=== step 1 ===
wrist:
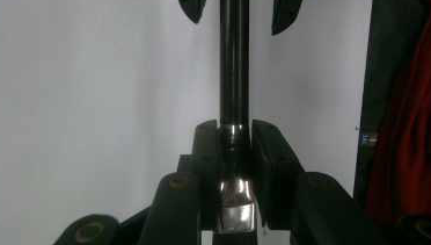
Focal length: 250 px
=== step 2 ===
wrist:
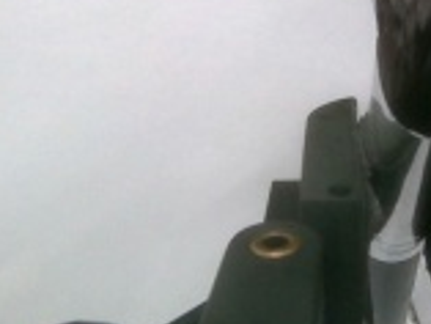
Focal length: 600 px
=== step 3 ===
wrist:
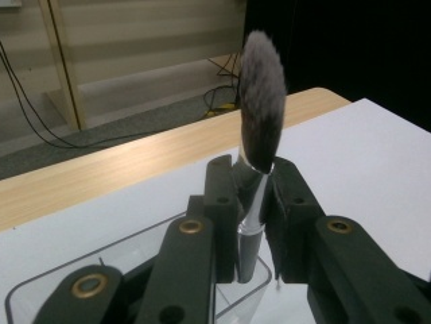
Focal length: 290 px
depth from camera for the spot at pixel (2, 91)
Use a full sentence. The distance from the camera to the spot at pixel (2, 91) is 1.124 m.
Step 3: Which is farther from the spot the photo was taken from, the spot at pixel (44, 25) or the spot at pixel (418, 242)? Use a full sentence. Of the spot at pixel (44, 25) and the spot at pixel (418, 242), the more remote from the camera is the spot at pixel (44, 25).
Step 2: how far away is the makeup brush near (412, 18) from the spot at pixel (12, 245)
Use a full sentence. The makeup brush near (412, 18) lies at a distance from the spot at pixel (12, 245) of about 0.237 m.
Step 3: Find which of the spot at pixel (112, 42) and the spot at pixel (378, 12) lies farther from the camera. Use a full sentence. Of the two, the spot at pixel (112, 42) and the spot at pixel (378, 12), the farther is the spot at pixel (112, 42).
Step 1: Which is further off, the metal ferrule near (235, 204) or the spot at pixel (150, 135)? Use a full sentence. Between the metal ferrule near (235, 204) and the spot at pixel (150, 135), the one lying at greater depth is the spot at pixel (150, 135).
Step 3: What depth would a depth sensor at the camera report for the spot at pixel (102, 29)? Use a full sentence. Along the camera's viewing axis, the spot at pixel (102, 29) is 1.245 m out.
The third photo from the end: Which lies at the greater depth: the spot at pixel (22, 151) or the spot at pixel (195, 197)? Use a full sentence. Seen from the camera, of the spot at pixel (22, 151) and the spot at pixel (195, 197) the further one is the spot at pixel (22, 151).
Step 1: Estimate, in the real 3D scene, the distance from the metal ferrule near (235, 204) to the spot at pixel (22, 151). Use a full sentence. Taking depth into account, the metal ferrule near (235, 204) and the spot at pixel (22, 151) are 0.146 m apart.
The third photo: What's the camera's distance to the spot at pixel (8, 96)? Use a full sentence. The spot at pixel (8, 96) is at a depth of 1.149 m.
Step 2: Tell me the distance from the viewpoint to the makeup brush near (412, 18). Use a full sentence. Relative to the camera, the makeup brush near (412, 18) sits at a depth of 0.064 m.
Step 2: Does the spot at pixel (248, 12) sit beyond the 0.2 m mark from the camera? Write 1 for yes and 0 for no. 1
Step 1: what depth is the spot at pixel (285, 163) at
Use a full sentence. The depth of the spot at pixel (285, 163) is 0.077 m.
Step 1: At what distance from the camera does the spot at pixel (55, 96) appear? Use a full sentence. Measured from the camera, the spot at pixel (55, 96) is 0.161 m away.
